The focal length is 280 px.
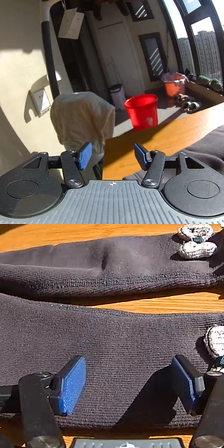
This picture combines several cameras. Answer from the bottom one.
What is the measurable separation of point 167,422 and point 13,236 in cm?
38.2

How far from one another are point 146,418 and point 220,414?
0.059 metres

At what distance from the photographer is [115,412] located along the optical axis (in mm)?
130

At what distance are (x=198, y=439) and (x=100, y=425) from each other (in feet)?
0.244

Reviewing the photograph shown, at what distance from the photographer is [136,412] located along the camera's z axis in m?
0.127

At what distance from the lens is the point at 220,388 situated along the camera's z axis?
8.5cm

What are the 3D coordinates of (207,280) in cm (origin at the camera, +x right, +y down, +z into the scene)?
(6.8, -3.8, 18.6)

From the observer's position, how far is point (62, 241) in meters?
0.344

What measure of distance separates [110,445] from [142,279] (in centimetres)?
14.8

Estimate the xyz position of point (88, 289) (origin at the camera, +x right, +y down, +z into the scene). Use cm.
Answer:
(-1.7, -3.3, 19.7)

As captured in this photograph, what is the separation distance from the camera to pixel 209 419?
0.069m

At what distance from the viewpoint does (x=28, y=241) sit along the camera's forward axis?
1.217ft

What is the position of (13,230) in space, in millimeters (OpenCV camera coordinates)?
(-167, -170, 421)

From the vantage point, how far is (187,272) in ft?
0.618

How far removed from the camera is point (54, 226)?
384mm

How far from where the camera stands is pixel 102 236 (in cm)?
32.6
